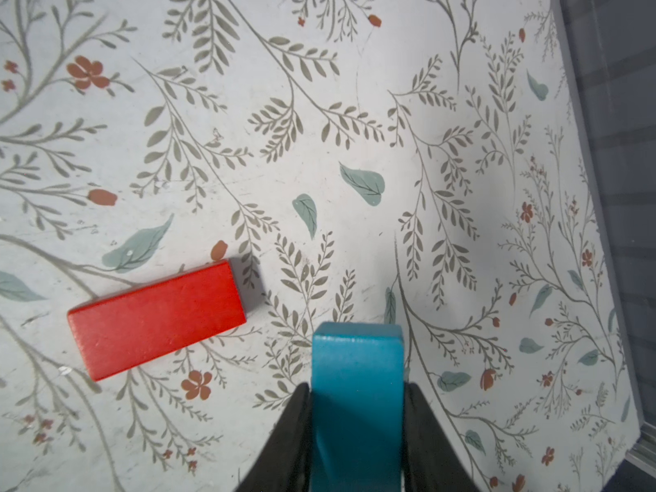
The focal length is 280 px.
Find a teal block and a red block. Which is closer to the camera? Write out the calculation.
Teal block: pixel (356, 353), depth ≈ 8.1 cm
Red block: pixel (157, 317), depth ≈ 11.9 cm
Comparison: 8.1 < 11.9
Closer to the camera: teal block
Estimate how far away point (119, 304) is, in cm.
11.3
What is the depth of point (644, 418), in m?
0.347
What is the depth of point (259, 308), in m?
0.149
